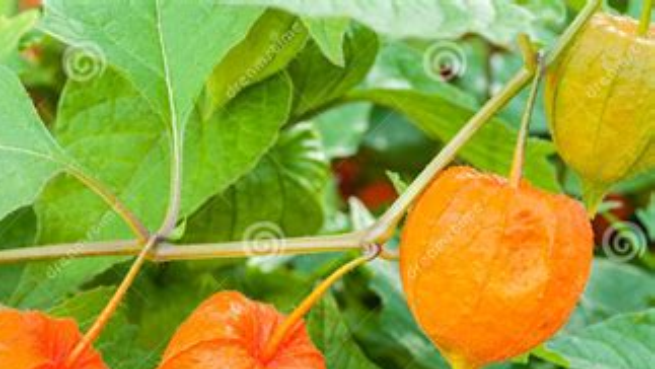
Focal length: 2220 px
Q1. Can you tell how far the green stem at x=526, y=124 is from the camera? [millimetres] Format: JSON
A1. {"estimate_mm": 532}

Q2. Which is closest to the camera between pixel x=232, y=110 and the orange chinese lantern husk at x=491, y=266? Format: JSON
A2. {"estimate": "orange chinese lantern husk at x=491, y=266"}

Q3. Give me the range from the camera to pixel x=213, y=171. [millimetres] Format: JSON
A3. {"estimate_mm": 630}

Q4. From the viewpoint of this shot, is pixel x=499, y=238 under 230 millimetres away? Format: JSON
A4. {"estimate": false}

